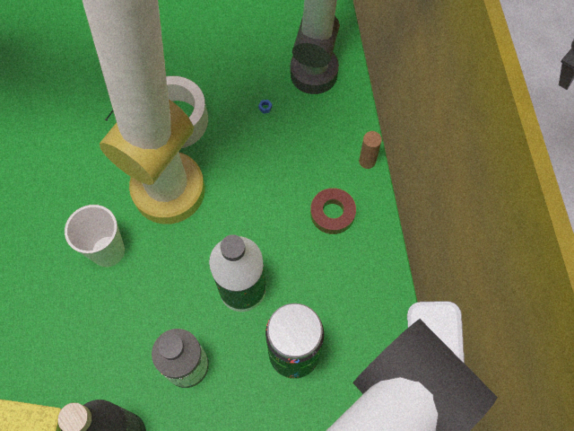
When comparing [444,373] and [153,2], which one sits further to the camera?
[153,2]

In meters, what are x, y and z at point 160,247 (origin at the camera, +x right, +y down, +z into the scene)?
(-0.191, 0.048, 1.005)

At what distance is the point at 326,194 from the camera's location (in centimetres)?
101.6

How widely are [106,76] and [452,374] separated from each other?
449mm

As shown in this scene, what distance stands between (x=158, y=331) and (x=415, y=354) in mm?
534

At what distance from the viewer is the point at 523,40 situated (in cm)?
190.0

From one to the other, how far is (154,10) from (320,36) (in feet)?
1.419

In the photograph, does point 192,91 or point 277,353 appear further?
point 192,91

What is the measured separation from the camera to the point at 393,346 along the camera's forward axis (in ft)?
1.672

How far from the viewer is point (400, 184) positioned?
1.463 m

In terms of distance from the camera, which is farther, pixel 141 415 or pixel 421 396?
pixel 141 415

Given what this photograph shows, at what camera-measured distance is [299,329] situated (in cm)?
80.3

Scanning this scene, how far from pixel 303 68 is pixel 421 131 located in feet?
0.936

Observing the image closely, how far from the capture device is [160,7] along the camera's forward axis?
1176 millimetres

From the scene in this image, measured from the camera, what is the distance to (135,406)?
91.7 centimetres

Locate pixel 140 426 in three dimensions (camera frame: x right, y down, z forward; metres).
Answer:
(-0.192, 0.277, 0.871)

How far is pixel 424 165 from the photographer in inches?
48.84
